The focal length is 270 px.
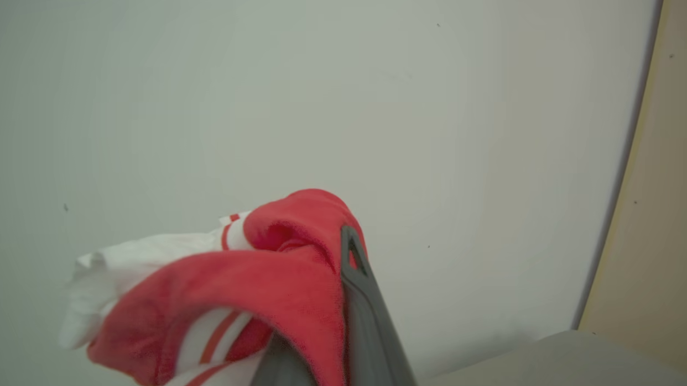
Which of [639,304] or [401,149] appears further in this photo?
[639,304]

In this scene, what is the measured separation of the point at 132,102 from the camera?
285mm

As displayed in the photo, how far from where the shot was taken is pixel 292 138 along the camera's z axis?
0.354m

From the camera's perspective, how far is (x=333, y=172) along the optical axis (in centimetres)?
38.2

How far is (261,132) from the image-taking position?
0.339 m

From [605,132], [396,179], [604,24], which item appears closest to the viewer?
[396,179]

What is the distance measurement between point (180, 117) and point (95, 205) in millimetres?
132

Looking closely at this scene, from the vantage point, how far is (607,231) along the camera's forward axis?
64.7 centimetres

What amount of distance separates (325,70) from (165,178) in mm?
231

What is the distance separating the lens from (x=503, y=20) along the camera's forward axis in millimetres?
432

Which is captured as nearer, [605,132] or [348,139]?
[348,139]

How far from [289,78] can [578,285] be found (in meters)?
0.812

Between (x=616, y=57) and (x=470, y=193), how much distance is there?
0.438m

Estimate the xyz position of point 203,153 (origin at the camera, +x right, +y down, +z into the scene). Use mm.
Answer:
(-163, -46, 317)

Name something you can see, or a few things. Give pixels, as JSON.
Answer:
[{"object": "red jersey", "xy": [263, 284]}]

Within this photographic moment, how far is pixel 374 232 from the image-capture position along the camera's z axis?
1.380ft

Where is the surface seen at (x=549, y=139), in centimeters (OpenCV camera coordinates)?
(39.1, -10.1, 51.7)

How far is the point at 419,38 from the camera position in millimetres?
392
